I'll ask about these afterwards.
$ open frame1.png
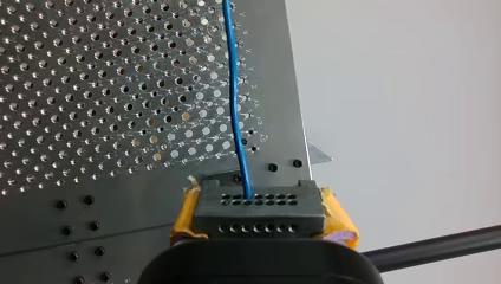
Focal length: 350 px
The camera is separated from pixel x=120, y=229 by 40.8 cm.
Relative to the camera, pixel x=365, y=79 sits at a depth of 44.0 cm.
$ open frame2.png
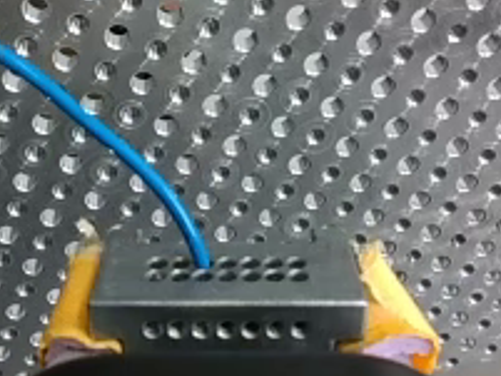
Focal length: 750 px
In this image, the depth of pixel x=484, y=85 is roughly 28.9 cm.
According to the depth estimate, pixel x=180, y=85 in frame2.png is 27.3 cm from the camera.
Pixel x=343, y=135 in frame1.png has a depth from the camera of 44.5 cm.
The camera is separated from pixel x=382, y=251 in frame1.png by 47.3 cm.
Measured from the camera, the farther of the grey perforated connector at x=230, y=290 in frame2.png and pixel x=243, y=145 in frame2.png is pixel x=243, y=145 in frame2.png.
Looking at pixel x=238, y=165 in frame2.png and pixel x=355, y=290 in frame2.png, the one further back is pixel x=238, y=165 in frame2.png.
